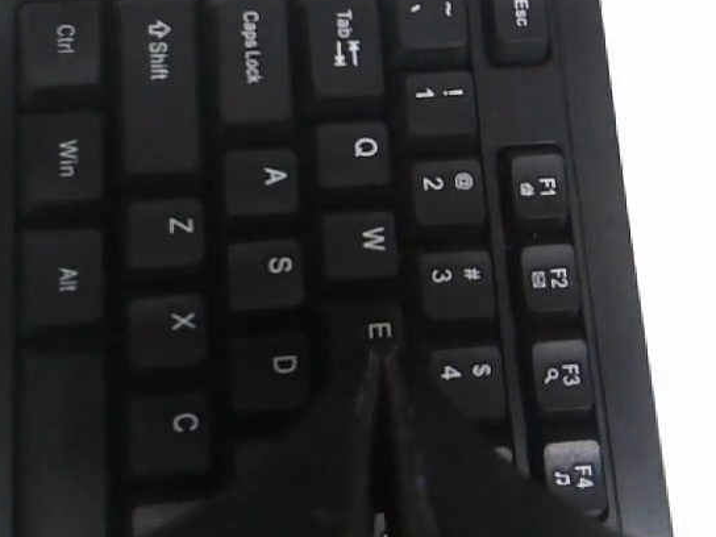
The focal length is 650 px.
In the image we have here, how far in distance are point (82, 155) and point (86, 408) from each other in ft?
0.161

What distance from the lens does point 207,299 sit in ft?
0.422

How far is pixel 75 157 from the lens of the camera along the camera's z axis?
0.130 meters

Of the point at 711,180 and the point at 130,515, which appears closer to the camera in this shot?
the point at 130,515

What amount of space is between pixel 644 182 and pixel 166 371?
114mm

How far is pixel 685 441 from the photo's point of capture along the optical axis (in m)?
0.144

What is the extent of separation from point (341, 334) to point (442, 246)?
0.027m

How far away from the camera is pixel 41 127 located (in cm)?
13.1

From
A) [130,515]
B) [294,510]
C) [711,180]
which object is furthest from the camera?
[711,180]

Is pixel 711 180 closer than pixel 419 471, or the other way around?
pixel 419 471

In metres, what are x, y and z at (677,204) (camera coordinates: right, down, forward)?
(0.074, -0.015, 0.150)

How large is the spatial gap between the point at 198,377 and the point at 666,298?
0.342 feet

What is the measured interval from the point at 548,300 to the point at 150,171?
83 mm

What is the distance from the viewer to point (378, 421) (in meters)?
0.098

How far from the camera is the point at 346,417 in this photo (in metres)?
0.089

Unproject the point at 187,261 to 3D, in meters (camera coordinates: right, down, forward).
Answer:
(-0.033, -0.001, 0.128)

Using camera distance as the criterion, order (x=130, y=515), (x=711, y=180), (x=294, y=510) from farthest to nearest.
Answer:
1. (x=711, y=180)
2. (x=130, y=515)
3. (x=294, y=510)

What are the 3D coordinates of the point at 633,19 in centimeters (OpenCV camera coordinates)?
(6.7, -6.0, 15.5)

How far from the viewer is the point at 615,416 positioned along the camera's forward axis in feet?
0.427

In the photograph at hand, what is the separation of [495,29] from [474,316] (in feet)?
0.202

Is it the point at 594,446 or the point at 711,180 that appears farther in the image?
the point at 711,180

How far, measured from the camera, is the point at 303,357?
0.127m

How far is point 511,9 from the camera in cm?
13.8
